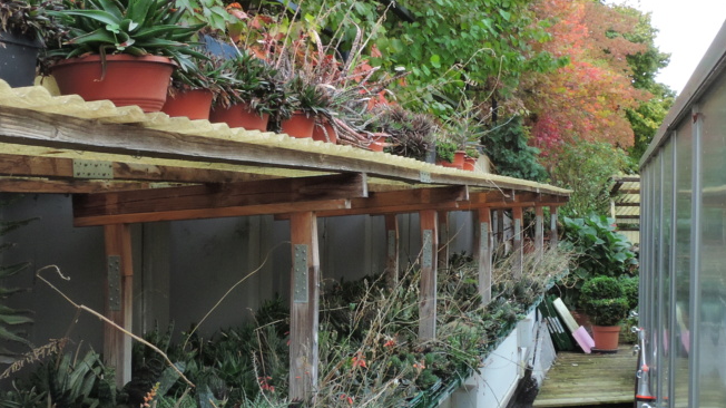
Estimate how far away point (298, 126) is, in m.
3.758
